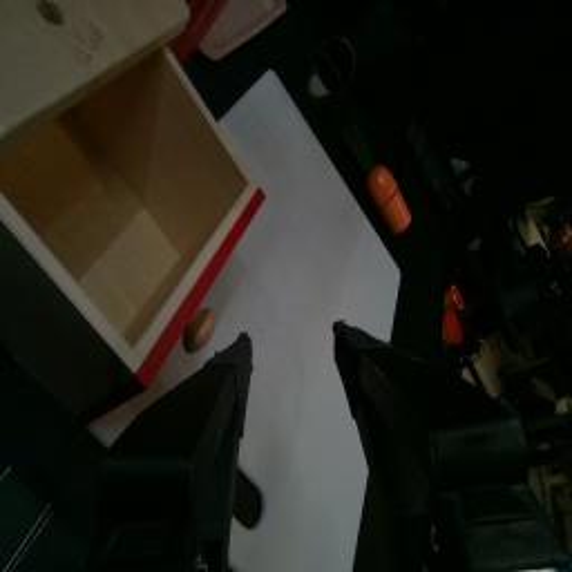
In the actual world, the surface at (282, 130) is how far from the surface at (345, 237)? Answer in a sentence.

The direct distance between the surface at (282, 130) and the surface at (345, 237) works out to 121 millimeters.

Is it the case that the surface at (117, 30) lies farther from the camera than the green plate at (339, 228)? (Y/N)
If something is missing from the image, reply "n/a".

n/a

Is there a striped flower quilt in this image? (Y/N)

N

